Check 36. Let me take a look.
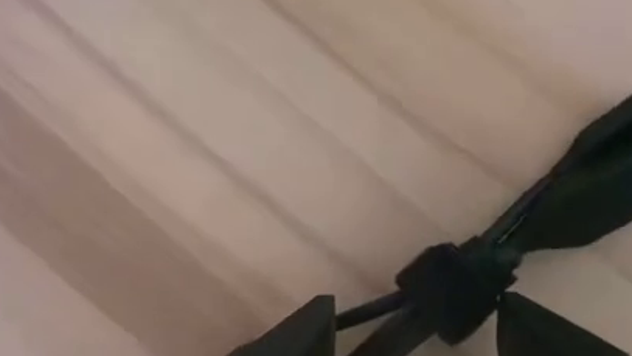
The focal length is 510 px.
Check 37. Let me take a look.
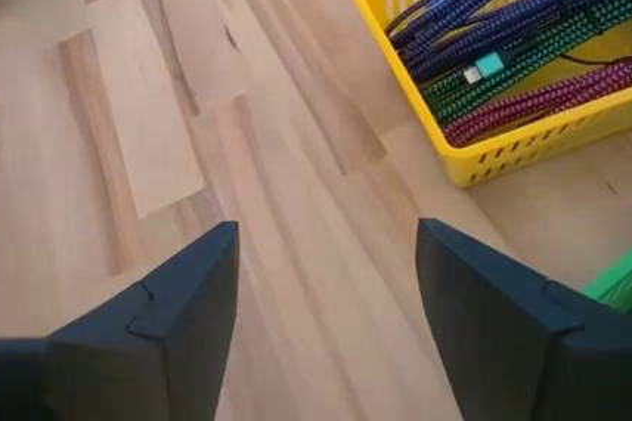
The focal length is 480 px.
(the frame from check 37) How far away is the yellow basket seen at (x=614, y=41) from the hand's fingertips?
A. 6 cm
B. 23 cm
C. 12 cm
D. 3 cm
B
